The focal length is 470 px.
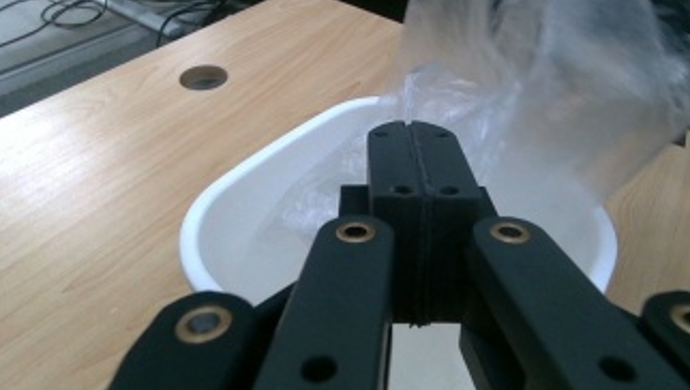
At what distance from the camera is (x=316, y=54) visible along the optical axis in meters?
0.54

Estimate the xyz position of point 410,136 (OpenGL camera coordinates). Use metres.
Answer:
(0.017, 0.015, -0.117)

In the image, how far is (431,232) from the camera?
0.284ft

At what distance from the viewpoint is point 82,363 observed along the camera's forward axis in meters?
0.28

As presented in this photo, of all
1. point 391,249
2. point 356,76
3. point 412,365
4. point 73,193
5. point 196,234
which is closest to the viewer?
point 391,249

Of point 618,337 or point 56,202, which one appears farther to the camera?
point 56,202

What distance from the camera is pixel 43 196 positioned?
0.38 m

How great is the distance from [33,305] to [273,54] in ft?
1.12

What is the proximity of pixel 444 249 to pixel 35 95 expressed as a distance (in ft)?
5.76

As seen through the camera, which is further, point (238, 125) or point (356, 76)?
point (356, 76)

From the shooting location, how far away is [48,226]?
13.95 inches

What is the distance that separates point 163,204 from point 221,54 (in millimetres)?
229

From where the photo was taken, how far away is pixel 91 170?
39.6cm

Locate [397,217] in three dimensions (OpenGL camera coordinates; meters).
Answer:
(0.010, -0.004, -0.087)

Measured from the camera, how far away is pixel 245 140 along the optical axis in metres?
0.43

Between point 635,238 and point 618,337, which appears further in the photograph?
point 635,238

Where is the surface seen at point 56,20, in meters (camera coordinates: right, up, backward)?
(-1.083, 0.661, -1.802)

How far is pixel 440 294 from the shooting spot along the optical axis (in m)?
0.09

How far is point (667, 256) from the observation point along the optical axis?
34.4 cm

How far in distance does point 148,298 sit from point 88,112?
0.23 metres

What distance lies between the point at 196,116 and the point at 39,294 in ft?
0.66

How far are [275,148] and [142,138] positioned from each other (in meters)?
0.29

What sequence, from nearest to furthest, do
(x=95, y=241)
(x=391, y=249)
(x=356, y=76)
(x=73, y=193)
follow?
(x=391, y=249)
(x=95, y=241)
(x=73, y=193)
(x=356, y=76)
